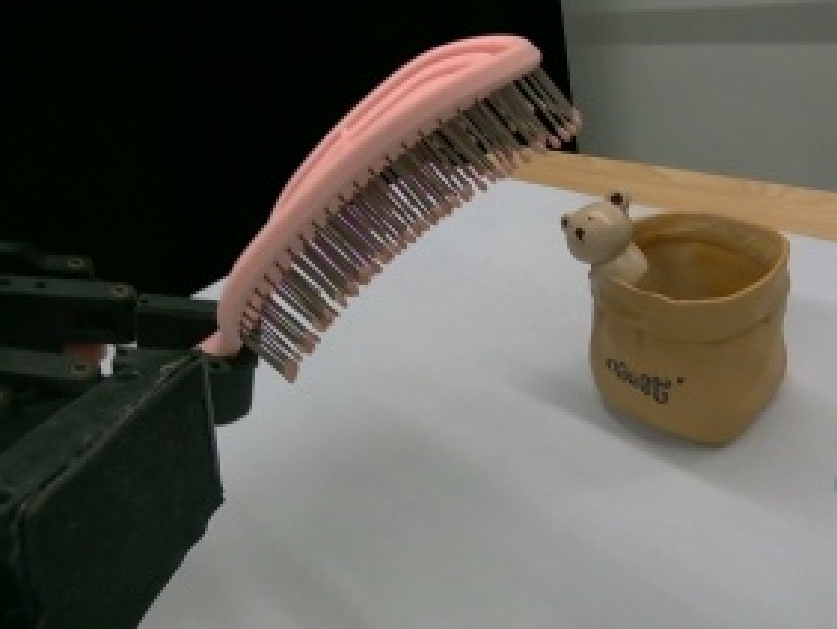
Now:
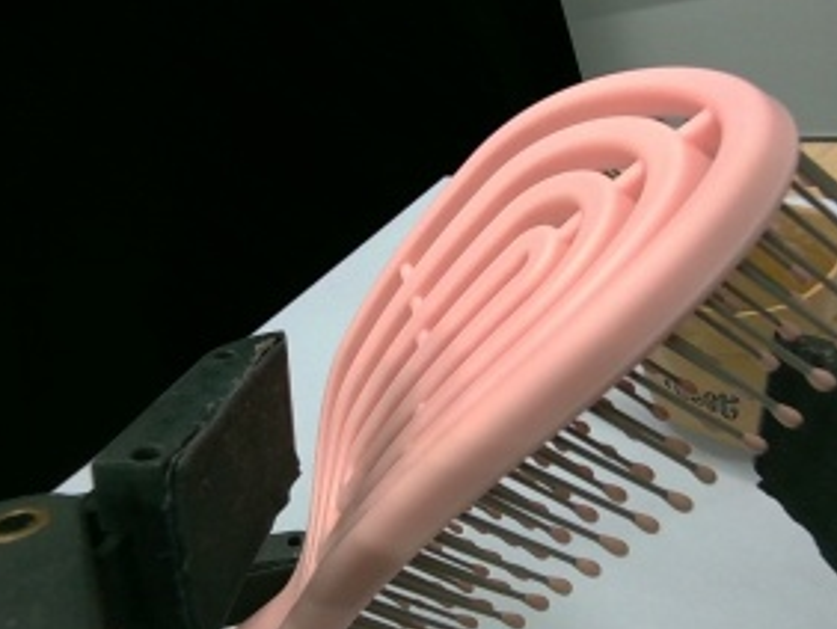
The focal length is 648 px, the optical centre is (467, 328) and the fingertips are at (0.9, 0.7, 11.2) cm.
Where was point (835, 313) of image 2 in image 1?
[763, 316]
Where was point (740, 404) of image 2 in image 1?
[672, 388]
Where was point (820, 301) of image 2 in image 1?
[747, 303]
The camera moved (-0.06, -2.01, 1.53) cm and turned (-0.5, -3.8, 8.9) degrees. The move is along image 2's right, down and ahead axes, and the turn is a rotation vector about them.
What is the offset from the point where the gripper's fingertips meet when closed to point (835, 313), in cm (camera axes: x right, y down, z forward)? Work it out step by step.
Match in image 1: (763, 316)
Lens distortion: small
Corrected for the turn = (763, 316) rotated by (0.5, 3.8, -8.9) degrees = (811, 259)
Shift in y = 259 - 313 = -54 px
Pixels from centre = 259 - 328 = -69 px
Depth = (focal length · move down - pixels from centre · move ahead) / shift = (648 · (-2.01) - (-69) · 1.53) / (-54) = (-1302.48 - (-105.57)) / (-54) = -1196.91 / (-54) = 22.2 cm
Right of the camera = (x - centre x) · depth / focal length = (835 - 467) · 22.2 / 648 = 12.6 cm
Down from the camera = (y - centre y) · depth / focal length = (313 - 328) · 22.2 / 648 = -0.5 cm
From the fingertips = (right, down, depth) - fingertips = (12.6, -0.5, 22.2) - (0.9, 0.7, 11.2) = (11.7, -1.2, 11.0) cm
Is that point where the fingertips would close? no
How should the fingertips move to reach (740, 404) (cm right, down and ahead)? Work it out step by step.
Match in image 1: (672, 388)
Lens distortion: small
Corrected for the turn = (672, 388) rotated by (0.5, 3.8, -8.9) degrees = (727, 347)
Shift in y = 347 - 404 = -57 px
Pixels from centre = 347 - 328 = 19 px
Depth = (focal length · move down - pixels from centre · move ahead) / shift = (648 · (-2.01) - 19 · 1.53) / (-57) = (-1302.48 - 29.07) / (-57) = -1331.55 / (-57) = 23.4 cm
Right of the camera = (x - centre x) · depth / focal length = (740 - 467) · 23.4 / 648 = 9.9 cm
Down from the camera = (y - centre y) · depth / focal length = (404 - 328) · 23.4 / 648 = 2.7 cm
From the fingertips = (right, down, depth) - fingertips = (9.9, 2.7, 23.4) - (0.9, 0.7, 11.2) = (9.0, 2.0, 12.2) cm
Is that point where the fingertips would close? no
